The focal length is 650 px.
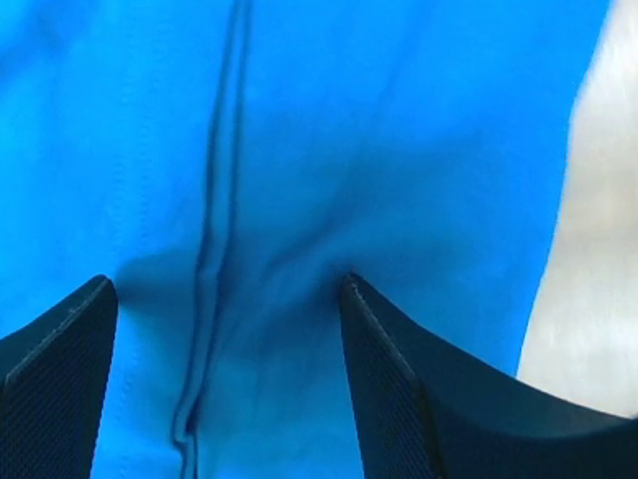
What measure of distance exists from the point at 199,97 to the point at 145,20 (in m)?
0.02

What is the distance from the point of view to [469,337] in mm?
157

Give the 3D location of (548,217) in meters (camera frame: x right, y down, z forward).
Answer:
(0.050, -0.005, 0.146)

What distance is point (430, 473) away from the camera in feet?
0.26

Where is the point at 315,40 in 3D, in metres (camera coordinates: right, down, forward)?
(-0.001, -0.044, 0.141)

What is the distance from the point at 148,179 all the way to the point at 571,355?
104mm

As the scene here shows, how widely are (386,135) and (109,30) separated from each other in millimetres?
67

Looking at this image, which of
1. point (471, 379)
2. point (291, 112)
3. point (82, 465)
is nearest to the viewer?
point (471, 379)

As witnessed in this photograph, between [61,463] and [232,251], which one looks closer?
[61,463]

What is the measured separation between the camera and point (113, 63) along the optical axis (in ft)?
0.47

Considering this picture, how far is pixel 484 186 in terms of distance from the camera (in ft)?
0.49

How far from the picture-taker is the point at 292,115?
0.473ft

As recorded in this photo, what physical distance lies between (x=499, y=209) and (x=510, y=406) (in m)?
0.08

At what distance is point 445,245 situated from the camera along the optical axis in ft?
0.51

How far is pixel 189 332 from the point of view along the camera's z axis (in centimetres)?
15.8

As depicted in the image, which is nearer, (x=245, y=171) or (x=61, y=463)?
(x=61, y=463)

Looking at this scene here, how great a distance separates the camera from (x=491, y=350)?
156mm

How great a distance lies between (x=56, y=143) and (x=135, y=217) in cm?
2.7

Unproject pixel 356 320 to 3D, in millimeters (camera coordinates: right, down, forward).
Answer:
(7, 16, 128)

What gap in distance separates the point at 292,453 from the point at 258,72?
95mm

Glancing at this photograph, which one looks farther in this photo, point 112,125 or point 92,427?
point 112,125

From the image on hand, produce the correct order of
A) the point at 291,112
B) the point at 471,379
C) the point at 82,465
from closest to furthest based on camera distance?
the point at 471,379 < the point at 82,465 < the point at 291,112

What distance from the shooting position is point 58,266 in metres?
0.16
